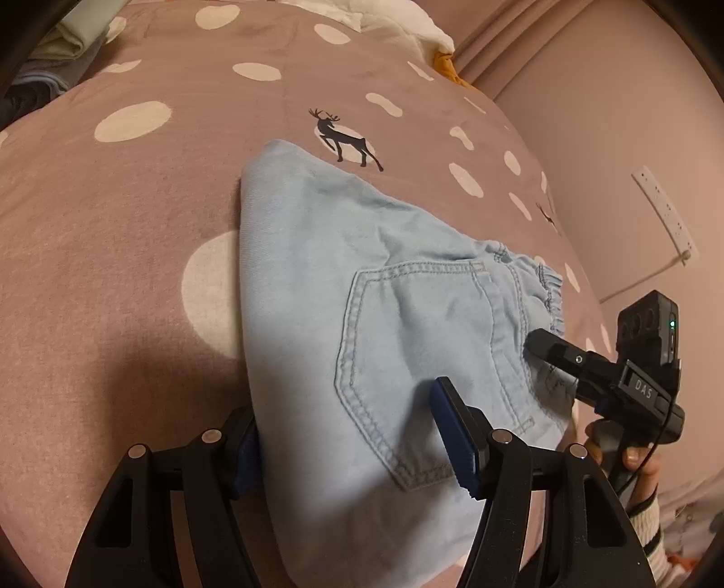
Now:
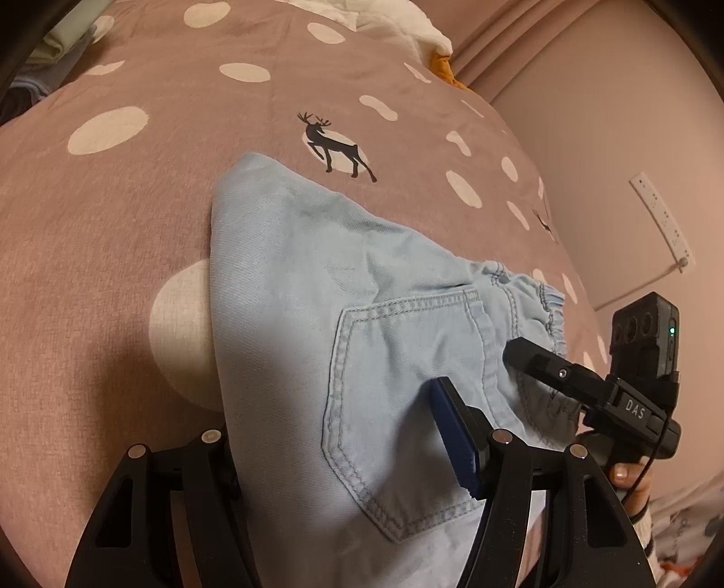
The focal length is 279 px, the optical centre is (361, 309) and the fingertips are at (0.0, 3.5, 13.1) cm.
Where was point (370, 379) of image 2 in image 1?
[383, 330]
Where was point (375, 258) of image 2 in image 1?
[386, 230]
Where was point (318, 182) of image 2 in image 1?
[335, 165]
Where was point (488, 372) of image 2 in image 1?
[496, 337]
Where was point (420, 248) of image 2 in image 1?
[427, 224]
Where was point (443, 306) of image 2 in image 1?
[450, 272]
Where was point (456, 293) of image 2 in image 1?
[463, 264]
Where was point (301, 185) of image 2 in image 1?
[320, 167]
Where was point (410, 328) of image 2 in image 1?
[419, 286]
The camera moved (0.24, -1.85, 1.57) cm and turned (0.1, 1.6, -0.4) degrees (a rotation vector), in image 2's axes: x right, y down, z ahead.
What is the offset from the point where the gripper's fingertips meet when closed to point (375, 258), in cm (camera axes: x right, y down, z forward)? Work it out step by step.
In image 1: (386, 230)
Lens distortion: too large to triangulate
Depth ≈ 12.7 cm
Right of the camera = (x - centre x) · depth / focal length = (375 - 361) · 12.7 / 279 = 0.6 cm
Down from the camera = (y - centre y) · depth / focal length = (258 - 309) · 12.7 / 279 = -2.3 cm
From the fingertips = (right, down, depth) - fingertips = (0.6, -2.3, 12.7) - (0.0, 3.5, 13.1) = (0.6, -5.8, -0.4) cm
Would closing now pinch that exact spot? no
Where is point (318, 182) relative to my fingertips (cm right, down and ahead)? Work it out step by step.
In image 1: (335, 165)
Lens distortion: too large to triangulate
Depth ≈ 18.5 cm
Right of the camera ≈ -3.1 cm
Down from the camera ≈ -9.2 cm
From the fingertips = (right, down, depth) - fingertips = (-3.1, -9.2, 18.5) - (0.0, 3.5, 13.1) = (-3.1, -12.7, 5.4) cm
Would closing now pinch that exact spot? no
